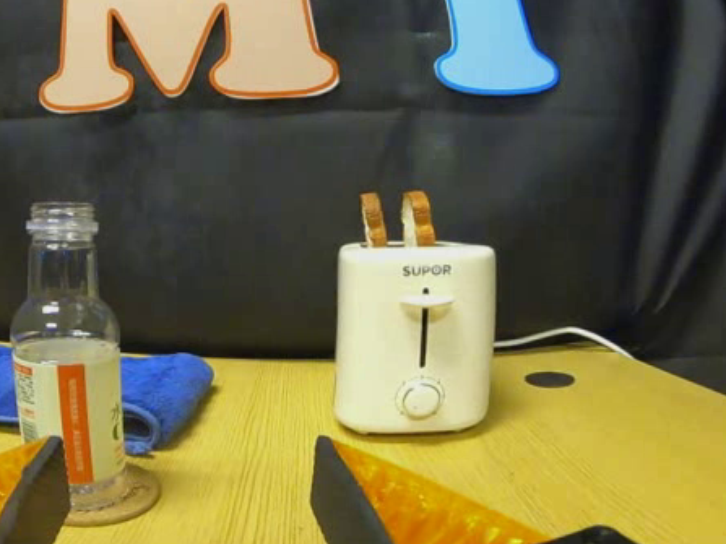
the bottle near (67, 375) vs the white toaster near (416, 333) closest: the bottle
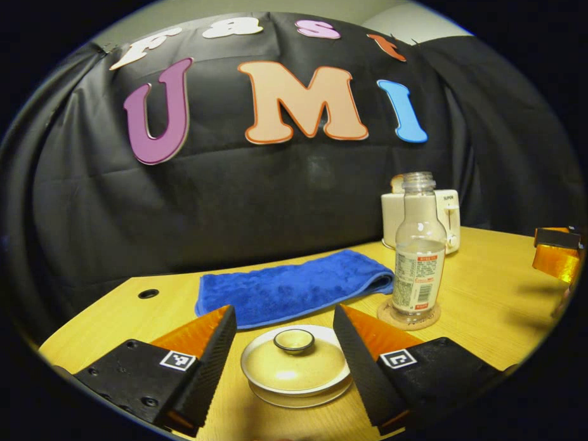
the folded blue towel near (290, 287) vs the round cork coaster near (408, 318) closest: the round cork coaster
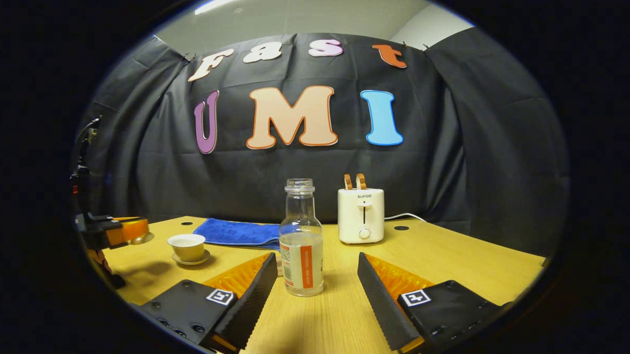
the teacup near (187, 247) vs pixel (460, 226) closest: the teacup near (187, 247)
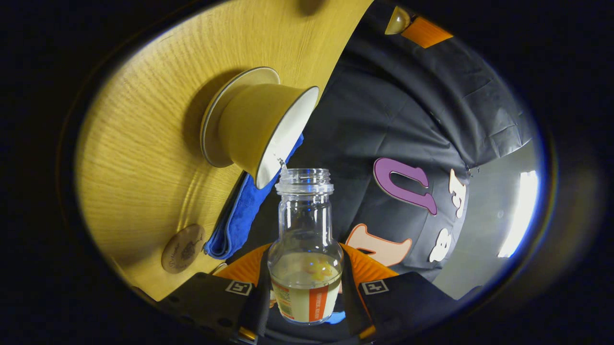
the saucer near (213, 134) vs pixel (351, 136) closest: the saucer near (213, 134)
